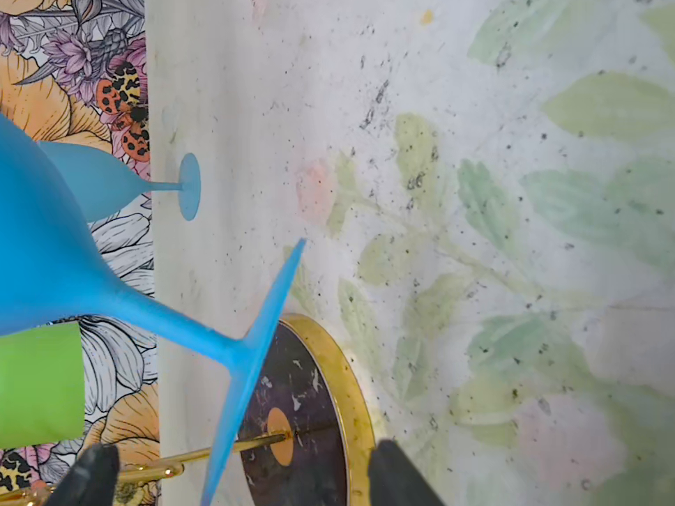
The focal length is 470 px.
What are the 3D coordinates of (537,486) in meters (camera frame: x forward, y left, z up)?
(0.221, -0.076, -0.086)

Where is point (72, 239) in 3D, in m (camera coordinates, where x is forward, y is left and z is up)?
(0.130, 0.081, 0.004)

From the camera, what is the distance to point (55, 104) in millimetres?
622

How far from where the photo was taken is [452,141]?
0.791ft

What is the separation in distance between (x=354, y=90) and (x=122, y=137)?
52.9 cm

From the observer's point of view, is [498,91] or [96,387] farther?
[96,387]

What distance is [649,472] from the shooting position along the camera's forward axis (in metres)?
0.190

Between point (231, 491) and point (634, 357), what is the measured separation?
38.8 cm

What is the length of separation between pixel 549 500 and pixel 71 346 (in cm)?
29.9

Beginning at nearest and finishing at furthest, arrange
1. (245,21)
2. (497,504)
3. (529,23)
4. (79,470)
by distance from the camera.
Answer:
(79,470) → (529,23) → (497,504) → (245,21)

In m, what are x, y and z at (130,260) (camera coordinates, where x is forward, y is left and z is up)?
(0.685, 0.323, -0.010)

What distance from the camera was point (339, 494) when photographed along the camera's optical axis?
29.2 cm

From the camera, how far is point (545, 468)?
0.218 meters

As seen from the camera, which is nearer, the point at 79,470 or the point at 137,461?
the point at 79,470

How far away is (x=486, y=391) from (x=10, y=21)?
2.450 feet

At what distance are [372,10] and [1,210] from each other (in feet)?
0.766

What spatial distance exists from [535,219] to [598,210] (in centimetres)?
2.3

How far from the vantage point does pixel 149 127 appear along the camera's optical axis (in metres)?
0.666

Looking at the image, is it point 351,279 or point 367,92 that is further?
point 351,279

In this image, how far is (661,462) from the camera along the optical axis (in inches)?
7.37

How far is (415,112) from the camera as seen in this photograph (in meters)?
0.257

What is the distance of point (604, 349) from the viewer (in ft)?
0.648

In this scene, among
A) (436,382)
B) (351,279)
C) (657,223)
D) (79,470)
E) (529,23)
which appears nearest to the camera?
(79,470)
